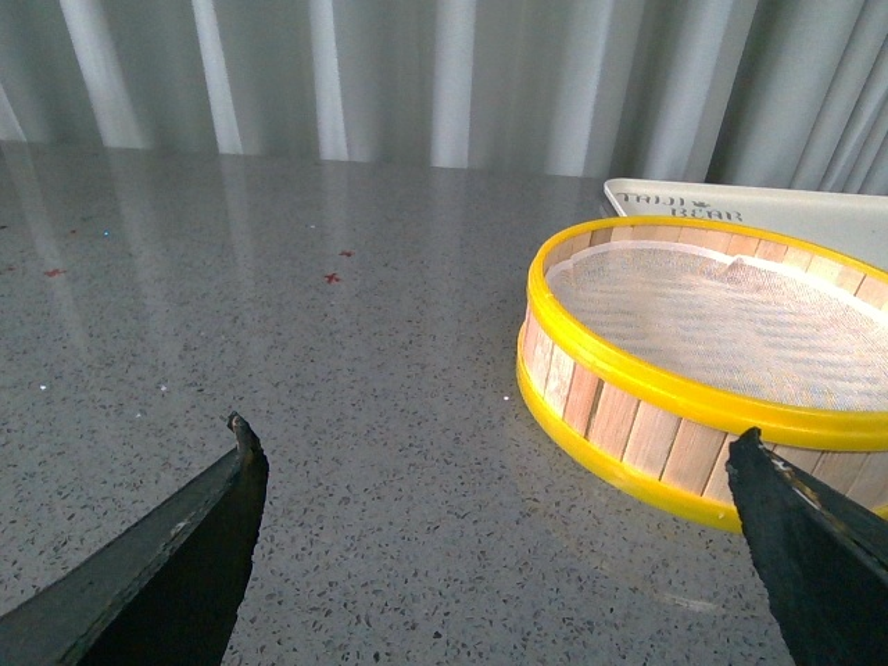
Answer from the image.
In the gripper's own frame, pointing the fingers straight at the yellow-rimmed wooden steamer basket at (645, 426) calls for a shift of 7.8 cm right and 8.0 cm down.
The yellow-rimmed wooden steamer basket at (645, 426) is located 15.5 cm from the end effector's fingertips.
